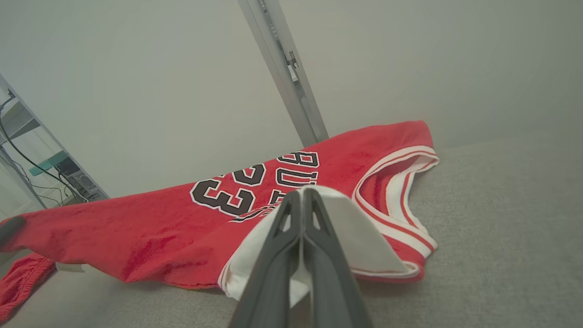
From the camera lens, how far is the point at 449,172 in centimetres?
27.8

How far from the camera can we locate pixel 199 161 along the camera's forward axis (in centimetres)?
79.5

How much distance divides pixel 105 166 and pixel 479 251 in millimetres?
1171

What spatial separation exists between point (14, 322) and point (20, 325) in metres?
0.030

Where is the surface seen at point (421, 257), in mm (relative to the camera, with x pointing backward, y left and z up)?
(-191, -97, -70)

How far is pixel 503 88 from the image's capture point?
419 millimetres

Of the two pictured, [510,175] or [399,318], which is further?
[510,175]

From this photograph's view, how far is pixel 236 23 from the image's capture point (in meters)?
0.523

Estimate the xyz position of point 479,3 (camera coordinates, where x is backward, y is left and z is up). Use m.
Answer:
(-0.370, -0.288, 0.247)

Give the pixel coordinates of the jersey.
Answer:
(174, 228)

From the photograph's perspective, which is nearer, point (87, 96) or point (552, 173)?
point (552, 173)

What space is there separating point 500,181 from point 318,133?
1.337 ft

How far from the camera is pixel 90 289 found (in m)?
0.330

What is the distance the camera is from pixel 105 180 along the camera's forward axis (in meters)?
1.049

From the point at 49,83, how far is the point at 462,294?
1175 millimetres

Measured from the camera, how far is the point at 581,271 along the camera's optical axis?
0.480 ft

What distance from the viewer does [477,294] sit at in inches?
6.33

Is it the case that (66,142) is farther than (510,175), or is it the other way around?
(66,142)
